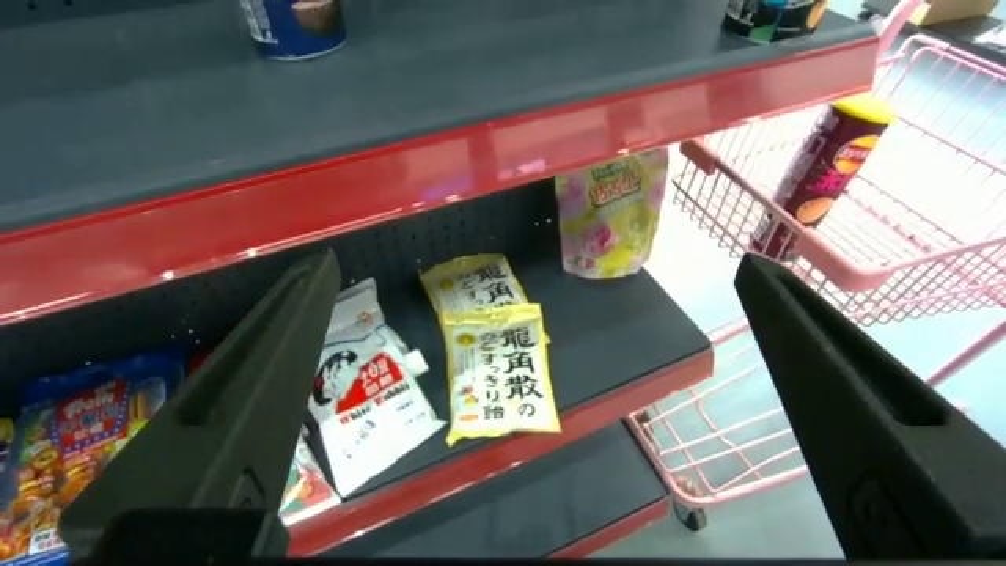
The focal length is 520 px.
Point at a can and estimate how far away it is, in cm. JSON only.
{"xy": [294, 25], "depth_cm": 34.9}
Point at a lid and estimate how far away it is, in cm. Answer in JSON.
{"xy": [865, 107], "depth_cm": 55.0}
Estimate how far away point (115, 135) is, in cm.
28.9
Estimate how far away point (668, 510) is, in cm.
103.0
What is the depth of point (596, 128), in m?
0.330
